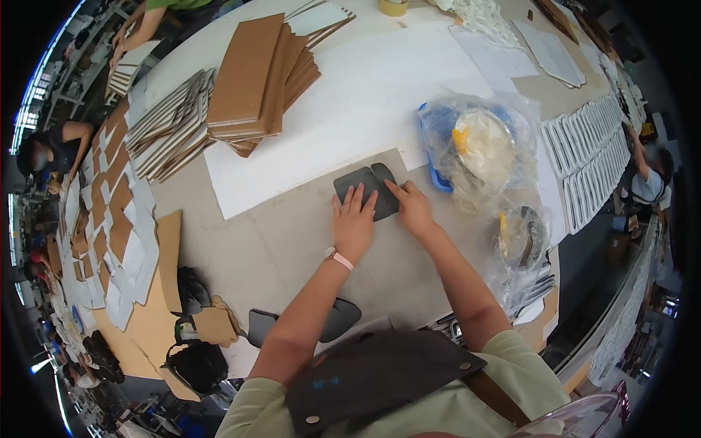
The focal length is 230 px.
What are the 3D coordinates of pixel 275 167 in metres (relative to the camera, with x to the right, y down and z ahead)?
(-0.168, -0.137, 0.514)

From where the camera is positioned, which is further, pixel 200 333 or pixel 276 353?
pixel 200 333

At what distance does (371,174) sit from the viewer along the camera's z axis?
19.52 inches

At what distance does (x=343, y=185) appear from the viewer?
1.646 ft

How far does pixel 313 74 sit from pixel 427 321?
0.686 m

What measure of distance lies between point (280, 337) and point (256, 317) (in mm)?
263

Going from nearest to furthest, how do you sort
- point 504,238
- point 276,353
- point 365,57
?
1. point 276,353
2. point 504,238
3. point 365,57

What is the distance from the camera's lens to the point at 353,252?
1.365 ft

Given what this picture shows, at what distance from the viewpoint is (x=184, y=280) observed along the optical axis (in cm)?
47.0

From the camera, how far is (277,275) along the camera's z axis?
0.520 meters

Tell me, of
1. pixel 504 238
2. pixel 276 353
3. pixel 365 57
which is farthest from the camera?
pixel 365 57

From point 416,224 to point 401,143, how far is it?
0.662ft

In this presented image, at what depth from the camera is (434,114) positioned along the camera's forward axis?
1.205 feet

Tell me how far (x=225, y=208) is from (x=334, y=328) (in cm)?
40.3

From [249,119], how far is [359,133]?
257 millimetres

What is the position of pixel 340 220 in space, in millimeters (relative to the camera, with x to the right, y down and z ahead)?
(-8, -9, 452)

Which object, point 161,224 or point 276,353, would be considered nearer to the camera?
point 276,353

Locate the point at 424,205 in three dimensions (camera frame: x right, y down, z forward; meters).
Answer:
(0.160, -0.038, 0.433)

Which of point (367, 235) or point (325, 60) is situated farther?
point (325, 60)

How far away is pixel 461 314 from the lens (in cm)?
34.3

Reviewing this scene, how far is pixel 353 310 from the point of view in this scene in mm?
507

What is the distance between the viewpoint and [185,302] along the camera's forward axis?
48.2cm

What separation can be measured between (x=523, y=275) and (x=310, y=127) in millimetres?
635
